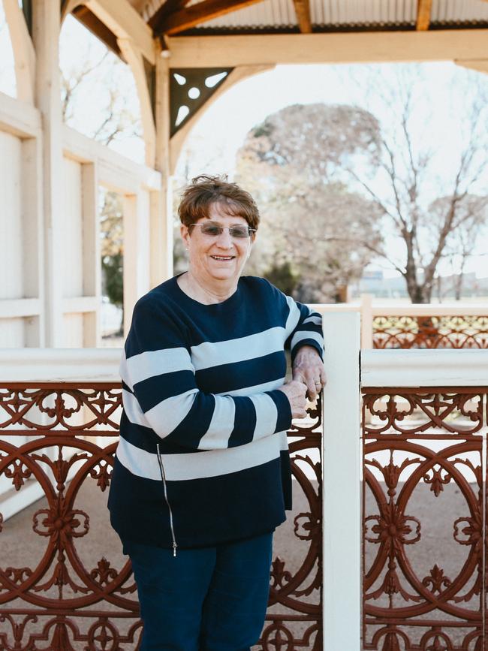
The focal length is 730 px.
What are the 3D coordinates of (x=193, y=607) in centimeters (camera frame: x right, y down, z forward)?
(-13, 72, 186)

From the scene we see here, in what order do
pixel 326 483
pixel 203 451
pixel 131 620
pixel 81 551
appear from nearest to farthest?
pixel 203 451
pixel 326 483
pixel 131 620
pixel 81 551

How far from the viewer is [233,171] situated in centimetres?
2080

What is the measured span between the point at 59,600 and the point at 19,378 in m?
0.72

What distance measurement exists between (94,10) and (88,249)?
201cm

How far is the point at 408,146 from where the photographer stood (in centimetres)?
1727

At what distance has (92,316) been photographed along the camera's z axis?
602cm

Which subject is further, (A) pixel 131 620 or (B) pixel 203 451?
(A) pixel 131 620

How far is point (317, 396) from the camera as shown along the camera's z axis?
2.29 metres

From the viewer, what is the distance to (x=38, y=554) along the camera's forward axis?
3.86 meters

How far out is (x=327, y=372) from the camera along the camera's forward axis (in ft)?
7.04

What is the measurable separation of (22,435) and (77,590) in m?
0.51

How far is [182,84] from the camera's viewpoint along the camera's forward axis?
7.86 meters

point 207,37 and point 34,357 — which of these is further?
point 207,37

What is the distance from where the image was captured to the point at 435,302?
1767cm

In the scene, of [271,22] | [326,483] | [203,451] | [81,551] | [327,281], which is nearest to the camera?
[203,451]

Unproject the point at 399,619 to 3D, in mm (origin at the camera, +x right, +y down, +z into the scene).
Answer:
(474, 899, 2238)

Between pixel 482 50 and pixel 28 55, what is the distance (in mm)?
4946

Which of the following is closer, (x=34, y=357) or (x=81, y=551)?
(x=34, y=357)

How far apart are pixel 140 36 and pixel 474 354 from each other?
6.08 m

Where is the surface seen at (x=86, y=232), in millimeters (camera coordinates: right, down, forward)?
(-1271, -752, 5918)

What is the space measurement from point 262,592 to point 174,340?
0.75 meters

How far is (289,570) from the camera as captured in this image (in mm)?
3645
